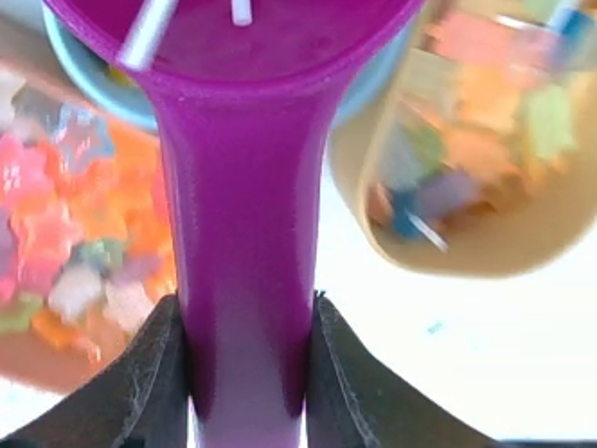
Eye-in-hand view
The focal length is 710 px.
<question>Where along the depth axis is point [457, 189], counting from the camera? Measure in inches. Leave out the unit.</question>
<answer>10.7</answer>
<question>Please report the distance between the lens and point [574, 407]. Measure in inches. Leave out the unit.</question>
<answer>15.5</answer>
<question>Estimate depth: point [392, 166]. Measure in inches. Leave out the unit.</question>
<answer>10.0</answer>
